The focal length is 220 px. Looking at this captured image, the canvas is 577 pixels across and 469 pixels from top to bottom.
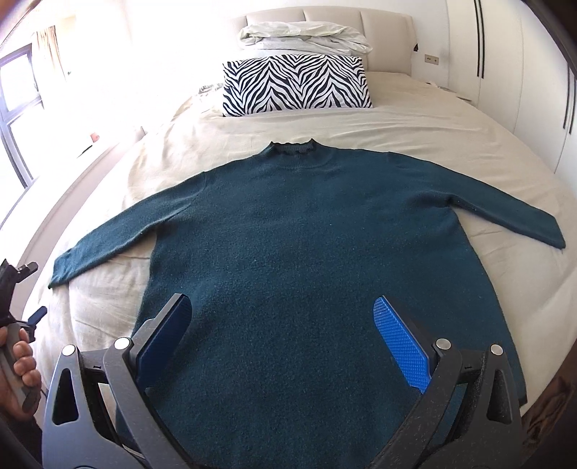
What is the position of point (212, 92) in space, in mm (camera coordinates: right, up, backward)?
(-531, 1026, -1326)

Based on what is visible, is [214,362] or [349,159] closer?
[214,362]

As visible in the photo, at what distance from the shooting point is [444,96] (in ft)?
2.388

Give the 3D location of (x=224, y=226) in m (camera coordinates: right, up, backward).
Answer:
(-0.098, 0.012, -0.347)

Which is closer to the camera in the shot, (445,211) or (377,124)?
(445,211)

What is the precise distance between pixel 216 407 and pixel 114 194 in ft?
2.065

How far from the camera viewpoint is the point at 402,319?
81 millimetres

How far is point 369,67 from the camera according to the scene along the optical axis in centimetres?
127.2

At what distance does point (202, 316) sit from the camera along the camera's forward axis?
0.804 feet

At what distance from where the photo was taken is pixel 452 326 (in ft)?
0.626

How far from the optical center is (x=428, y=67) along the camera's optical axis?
4.003 ft

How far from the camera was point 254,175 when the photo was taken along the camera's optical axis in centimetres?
43.0

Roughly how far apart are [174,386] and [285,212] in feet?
0.949

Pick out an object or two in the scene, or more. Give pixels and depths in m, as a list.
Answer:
- sweater (307, 252): 0.288 m
- zebra pillow (296, 84): 0.690 m

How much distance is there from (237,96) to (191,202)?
0.585 m

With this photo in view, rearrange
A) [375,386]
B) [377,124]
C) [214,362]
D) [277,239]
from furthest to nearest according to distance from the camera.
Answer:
[377,124], [277,239], [214,362], [375,386]

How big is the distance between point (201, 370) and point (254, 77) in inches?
35.59

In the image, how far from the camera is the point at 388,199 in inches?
12.98
